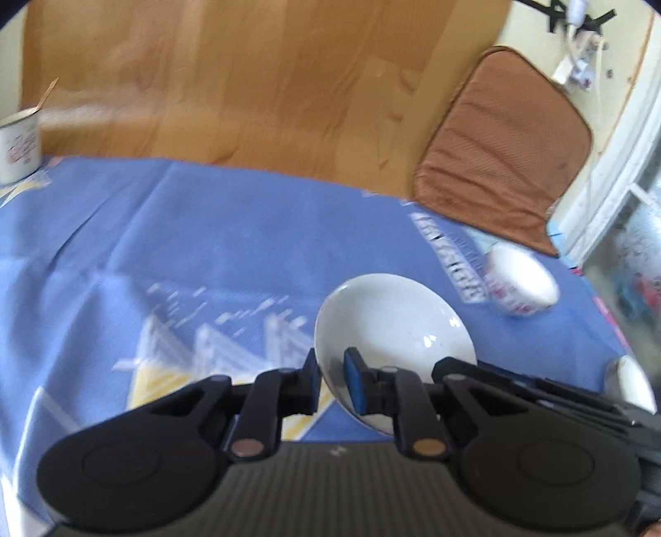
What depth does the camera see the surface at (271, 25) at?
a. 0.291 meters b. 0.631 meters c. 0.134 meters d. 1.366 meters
a
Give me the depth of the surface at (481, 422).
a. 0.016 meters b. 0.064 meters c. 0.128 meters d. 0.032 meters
b
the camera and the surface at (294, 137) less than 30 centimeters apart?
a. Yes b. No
b
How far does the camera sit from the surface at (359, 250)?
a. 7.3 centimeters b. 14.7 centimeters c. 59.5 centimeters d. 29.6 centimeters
d
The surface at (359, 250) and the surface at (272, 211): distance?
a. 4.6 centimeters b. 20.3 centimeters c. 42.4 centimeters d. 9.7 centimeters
d
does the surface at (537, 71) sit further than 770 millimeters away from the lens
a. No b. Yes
a
